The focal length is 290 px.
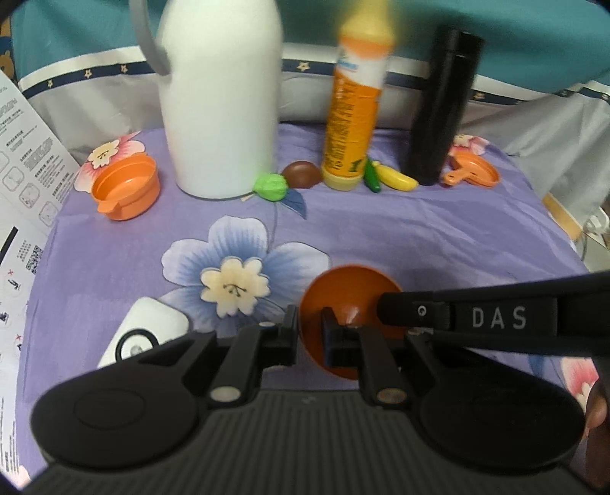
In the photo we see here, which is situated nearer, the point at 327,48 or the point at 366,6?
the point at 366,6

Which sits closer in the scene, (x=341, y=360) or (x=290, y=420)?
(x=290, y=420)

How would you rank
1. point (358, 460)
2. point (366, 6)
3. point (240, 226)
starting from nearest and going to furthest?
point (358, 460) < point (366, 6) < point (240, 226)

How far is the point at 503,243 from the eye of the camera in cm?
32.2

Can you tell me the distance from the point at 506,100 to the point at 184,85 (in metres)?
0.476

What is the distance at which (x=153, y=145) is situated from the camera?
378 millimetres

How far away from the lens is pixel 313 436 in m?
0.047

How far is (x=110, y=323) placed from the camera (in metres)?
0.213

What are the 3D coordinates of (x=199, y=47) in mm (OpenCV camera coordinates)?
(-96, -176, 195)

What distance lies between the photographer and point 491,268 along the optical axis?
11.49 inches

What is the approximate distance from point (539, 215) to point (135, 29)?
618mm

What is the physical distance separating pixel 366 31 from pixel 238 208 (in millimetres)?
240

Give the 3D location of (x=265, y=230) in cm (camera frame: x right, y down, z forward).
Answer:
(-4.5, -1.4, 30.4)

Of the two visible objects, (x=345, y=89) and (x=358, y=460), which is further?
(x=345, y=89)

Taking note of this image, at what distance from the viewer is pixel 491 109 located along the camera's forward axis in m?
0.377

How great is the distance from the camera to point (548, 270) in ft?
0.975

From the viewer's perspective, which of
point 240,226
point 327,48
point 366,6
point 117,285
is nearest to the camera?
point 366,6

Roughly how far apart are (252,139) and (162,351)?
0.867 ft

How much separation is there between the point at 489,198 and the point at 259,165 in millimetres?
352

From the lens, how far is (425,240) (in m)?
0.314

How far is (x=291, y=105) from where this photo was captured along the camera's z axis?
1.290 ft

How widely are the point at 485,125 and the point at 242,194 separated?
473 millimetres

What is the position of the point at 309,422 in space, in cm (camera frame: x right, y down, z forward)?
(0.0, 3.9, 5.2)
